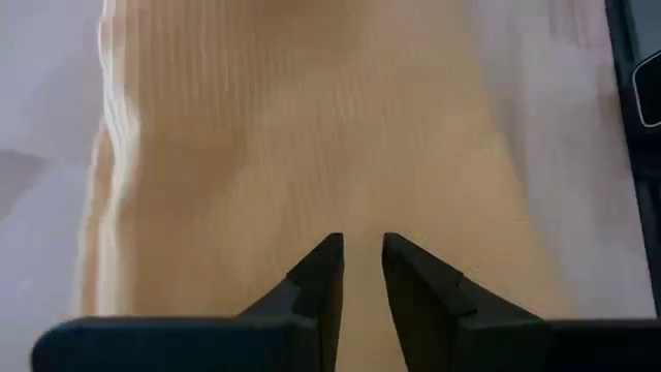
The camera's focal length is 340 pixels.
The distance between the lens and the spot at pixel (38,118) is 146 mm.
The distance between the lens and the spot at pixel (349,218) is 149 mm.
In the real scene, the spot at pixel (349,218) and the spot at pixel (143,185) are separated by 84 mm, point to point.
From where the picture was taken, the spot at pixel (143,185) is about 127 mm away.
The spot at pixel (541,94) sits 196 mm from the camera.
